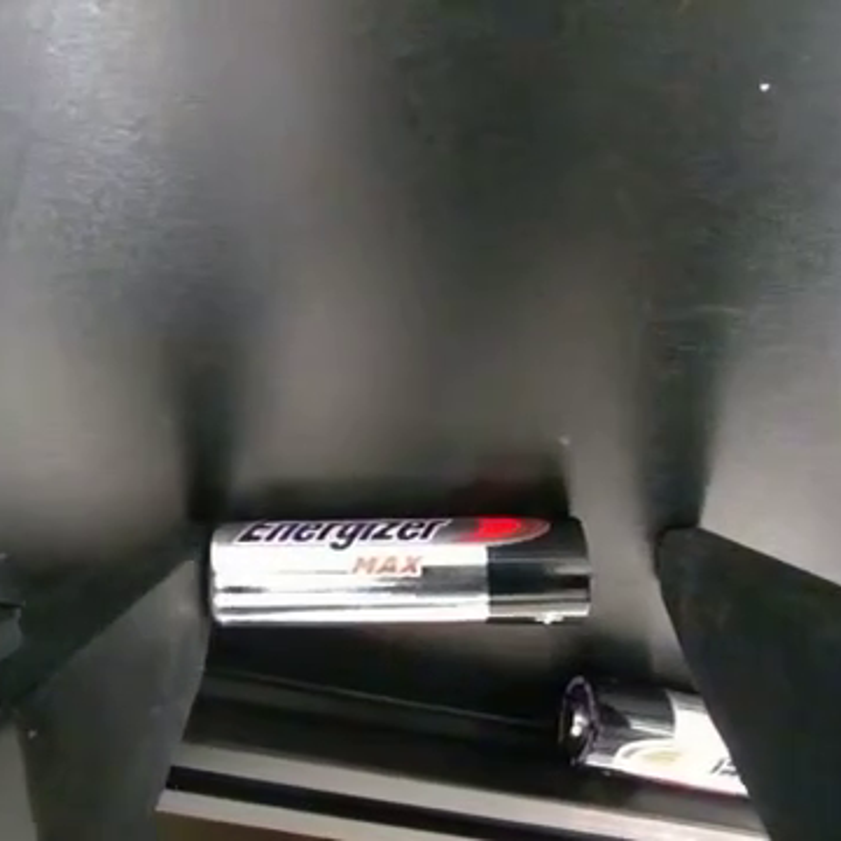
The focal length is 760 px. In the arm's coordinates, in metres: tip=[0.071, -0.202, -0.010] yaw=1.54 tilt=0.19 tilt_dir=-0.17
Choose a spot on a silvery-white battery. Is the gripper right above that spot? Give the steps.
Silvery-white battery: at (433, 568)
Spot straight below the gripper: (439, 560)
Offset right in the image ≈ -0.002 m
Offset up in the image ≈ 0.005 m
Image right, in the arm's axes = (cos(yaw), sin(yaw)) = (cos(1.54), sin(1.54)) = (0.031, 1.000)
Image up, in the arm's axes = (-sin(yaw), cos(yaw)) = (-1.000, 0.031)
Move = offset right × image right + offset up × image up = -0.002 × (0.031, 1.000) + 0.005 × (-1.000, 0.031) = (-0.005, -0.002) m
New position = tip + move = (0.071, -0.202) + (-0.005, -0.002) = (0.066, -0.204) m
Distance to move = √((-0.005)² + (-0.002)²) = 0.005 m
Lined up (within 0.02 m)? 0.005 < 0.02, so yes
